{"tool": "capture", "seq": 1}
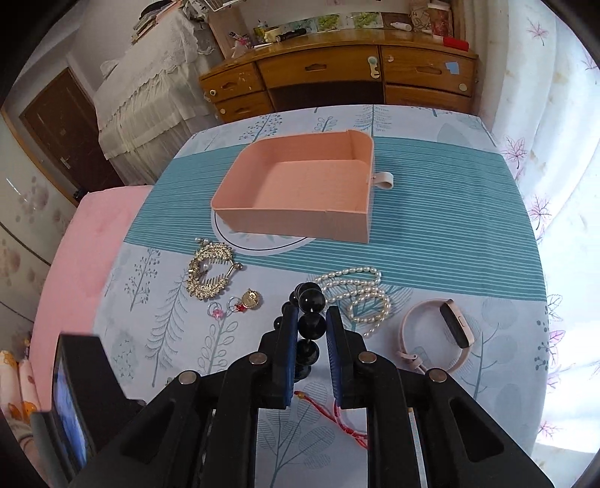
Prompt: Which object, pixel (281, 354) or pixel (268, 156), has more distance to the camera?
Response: Pixel (268, 156).

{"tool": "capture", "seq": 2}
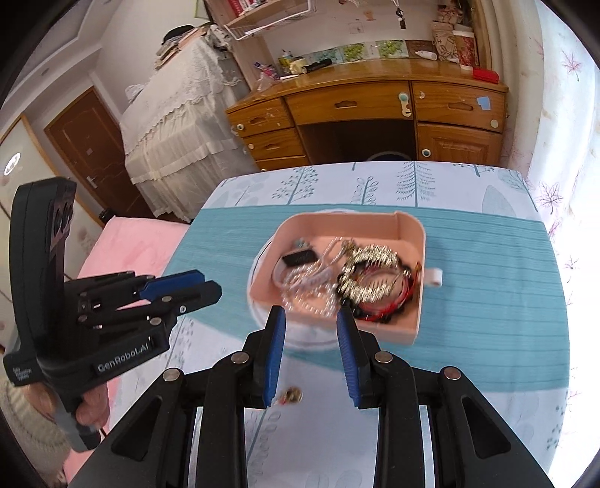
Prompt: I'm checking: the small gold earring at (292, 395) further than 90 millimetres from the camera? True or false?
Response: True.

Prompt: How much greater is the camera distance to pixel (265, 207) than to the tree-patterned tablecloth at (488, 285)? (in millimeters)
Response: Around 202 millimetres.

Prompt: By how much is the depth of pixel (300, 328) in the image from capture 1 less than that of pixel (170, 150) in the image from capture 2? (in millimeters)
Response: 1029 millimetres.

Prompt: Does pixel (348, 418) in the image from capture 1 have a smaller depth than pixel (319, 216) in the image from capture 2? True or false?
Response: True.

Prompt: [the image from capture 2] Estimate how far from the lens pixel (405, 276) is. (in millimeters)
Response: Around 217 millimetres.

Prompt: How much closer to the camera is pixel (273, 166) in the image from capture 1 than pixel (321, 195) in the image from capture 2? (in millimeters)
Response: 57 millimetres.

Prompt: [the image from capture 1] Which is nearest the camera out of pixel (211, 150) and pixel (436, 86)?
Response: Pixel (211, 150).

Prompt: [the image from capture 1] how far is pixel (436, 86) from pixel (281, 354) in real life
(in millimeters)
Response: Around 923 millimetres.

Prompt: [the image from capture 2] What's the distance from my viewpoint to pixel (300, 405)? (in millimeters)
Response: Around 200 millimetres.

